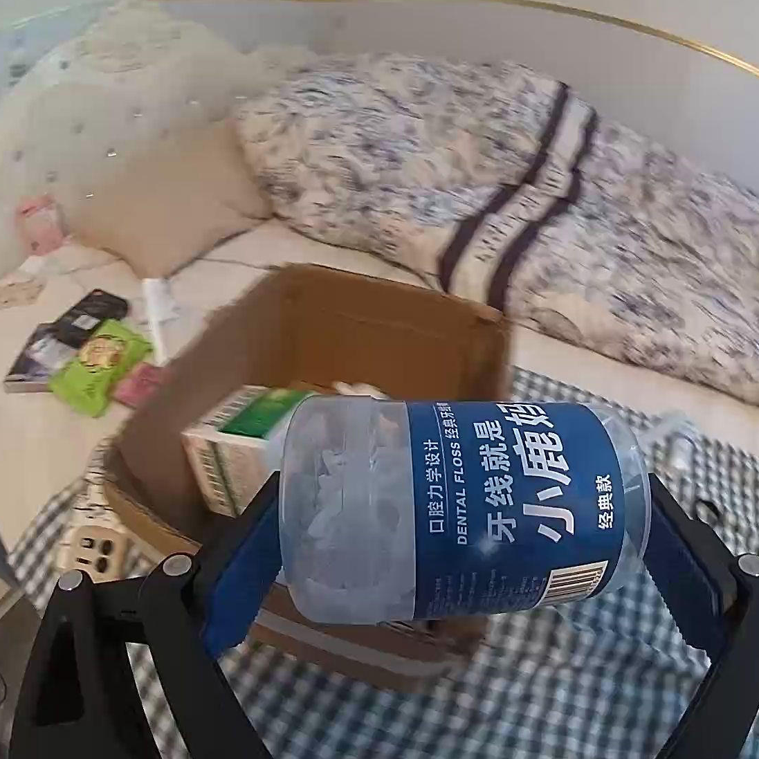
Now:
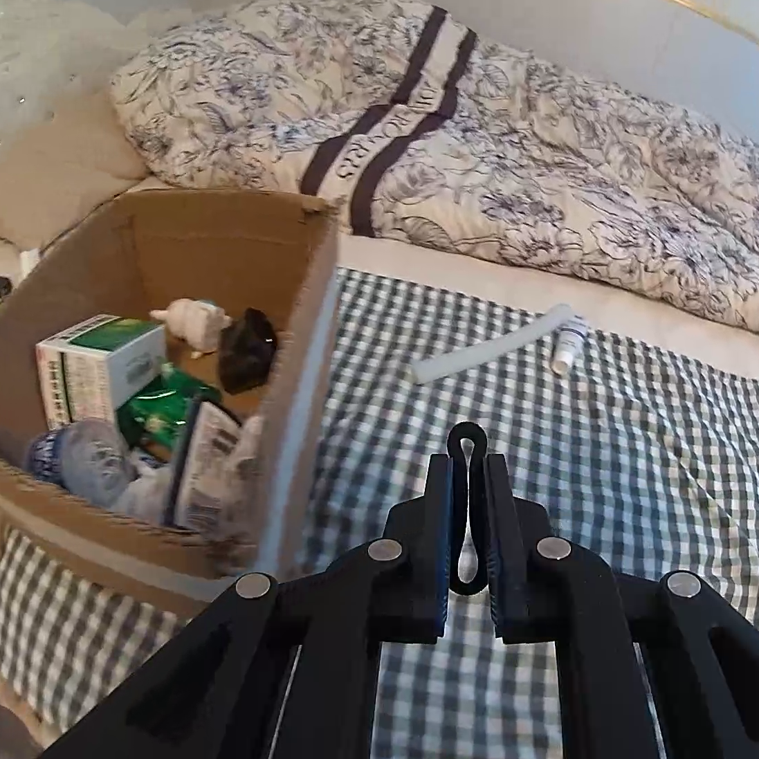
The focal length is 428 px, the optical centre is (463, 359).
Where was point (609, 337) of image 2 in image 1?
[713, 443]
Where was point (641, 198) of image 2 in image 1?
[747, 302]
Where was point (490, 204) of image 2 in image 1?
[618, 305]
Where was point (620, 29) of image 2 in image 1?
[728, 114]
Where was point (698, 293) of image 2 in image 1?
out of view
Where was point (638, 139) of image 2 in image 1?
[746, 238]
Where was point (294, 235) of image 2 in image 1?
[462, 337]
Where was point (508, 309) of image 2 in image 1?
[630, 411]
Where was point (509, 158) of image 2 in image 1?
[630, 250]
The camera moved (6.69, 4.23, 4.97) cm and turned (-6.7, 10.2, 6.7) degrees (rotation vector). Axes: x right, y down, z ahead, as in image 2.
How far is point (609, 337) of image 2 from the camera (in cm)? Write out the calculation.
In image 1: (713, 443)
Lens distortion: too large to triangulate
Depth ~ 47.5 cm
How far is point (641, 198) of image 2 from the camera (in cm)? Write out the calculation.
In image 1: (747, 302)
Lens distortion: too large to triangulate
Depth ~ 67.0 cm
